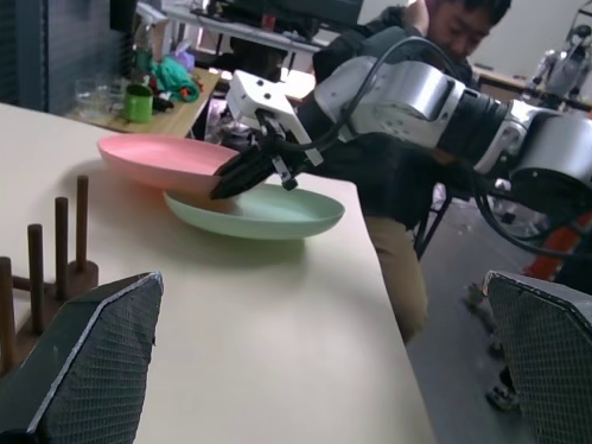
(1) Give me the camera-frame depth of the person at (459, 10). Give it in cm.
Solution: Its depth is about 101.6 cm.
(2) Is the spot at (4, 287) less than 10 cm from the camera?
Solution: No.
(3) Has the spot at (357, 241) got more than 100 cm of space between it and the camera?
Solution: No.
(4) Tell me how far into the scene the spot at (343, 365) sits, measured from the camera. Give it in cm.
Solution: Looks like 36.1 cm.
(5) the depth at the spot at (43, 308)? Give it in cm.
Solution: 29.6 cm from the camera.
